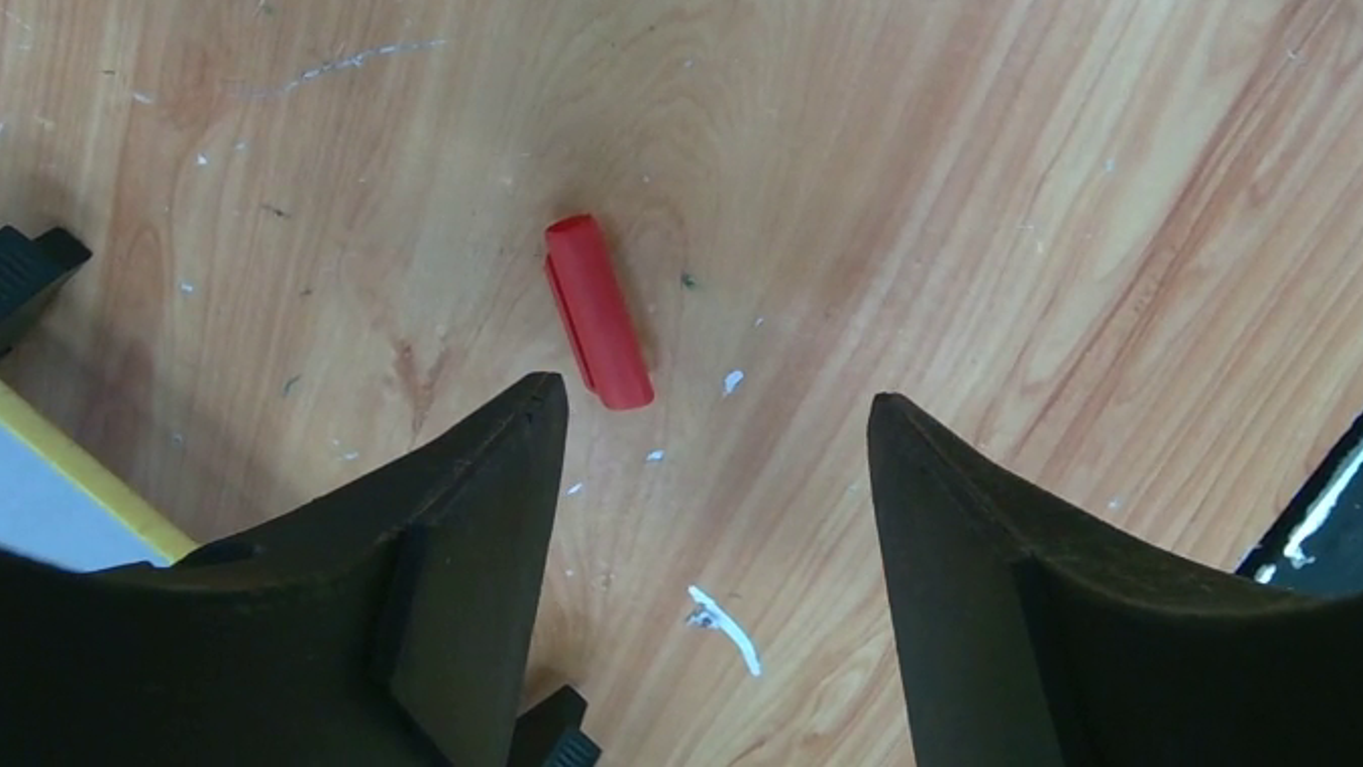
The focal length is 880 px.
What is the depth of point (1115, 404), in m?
0.199
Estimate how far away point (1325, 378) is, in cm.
19.6
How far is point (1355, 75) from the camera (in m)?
0.171
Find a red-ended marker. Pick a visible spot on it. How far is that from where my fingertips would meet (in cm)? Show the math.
Where the fingertips would meet: at (714, 400), depth ≈ 14.9 cm
Red-ended marker: at (580, 271), depth ≈ 17.7 cm
Forward = object depth - fingertip depth = 17.7 - 14.9 = 2.8 cm
Right of the fingertips ≈ -2.7 cm
Down from the fingertips ≈ -2.3 cm
Straight-line distance = sqrt(forward^2 + right^2 + down^2) = sqrt(2.8^2 + (-2.7)^2 + (-2.3)^2) = 4.5 cm
